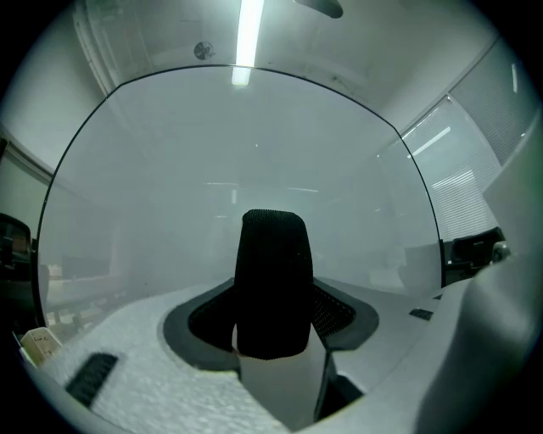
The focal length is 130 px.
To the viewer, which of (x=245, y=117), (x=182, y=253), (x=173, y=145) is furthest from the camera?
(x=245, y=117)

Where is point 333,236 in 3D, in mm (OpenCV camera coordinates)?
(69, 23, 134)

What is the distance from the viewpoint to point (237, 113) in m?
0.157

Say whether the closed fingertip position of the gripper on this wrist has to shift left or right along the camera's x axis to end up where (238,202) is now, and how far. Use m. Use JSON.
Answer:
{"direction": "left", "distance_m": 0.039}

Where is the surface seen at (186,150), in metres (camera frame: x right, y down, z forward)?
(-0.098, -0.075, 0.121)

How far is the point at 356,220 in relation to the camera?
0.494 ft

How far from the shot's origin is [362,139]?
0.760 ft

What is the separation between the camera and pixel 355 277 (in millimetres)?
127

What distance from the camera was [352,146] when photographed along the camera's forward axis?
0.205 metres

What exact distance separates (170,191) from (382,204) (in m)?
0.296

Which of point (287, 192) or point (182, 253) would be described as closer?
point (182, 253)

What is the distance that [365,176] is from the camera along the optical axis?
18.5 centimetres

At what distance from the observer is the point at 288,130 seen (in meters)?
0.169

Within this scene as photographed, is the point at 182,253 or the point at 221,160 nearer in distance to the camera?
the point at 182,253

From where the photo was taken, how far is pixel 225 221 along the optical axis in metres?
0.111

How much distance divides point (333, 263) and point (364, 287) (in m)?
0.064

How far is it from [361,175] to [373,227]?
89mm

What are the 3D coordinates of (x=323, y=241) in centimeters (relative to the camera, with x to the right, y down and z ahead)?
(5.5, 2.7, 12.9)

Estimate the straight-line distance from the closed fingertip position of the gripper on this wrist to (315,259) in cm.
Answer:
3.8

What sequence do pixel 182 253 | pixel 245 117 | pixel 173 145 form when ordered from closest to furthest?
pixel 182 253 < pixel 173 145 < pixel 245 117

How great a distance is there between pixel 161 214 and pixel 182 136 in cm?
10.3

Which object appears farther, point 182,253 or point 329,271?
point 329,271

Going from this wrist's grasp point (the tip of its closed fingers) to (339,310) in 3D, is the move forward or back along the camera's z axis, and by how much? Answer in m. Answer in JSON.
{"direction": "back", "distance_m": 0.058}

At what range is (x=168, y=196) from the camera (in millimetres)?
104

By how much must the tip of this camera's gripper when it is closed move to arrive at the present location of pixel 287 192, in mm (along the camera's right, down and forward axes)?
(9, -79, 25)

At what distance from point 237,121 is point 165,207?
0.143 metres

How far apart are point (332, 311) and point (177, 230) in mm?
129
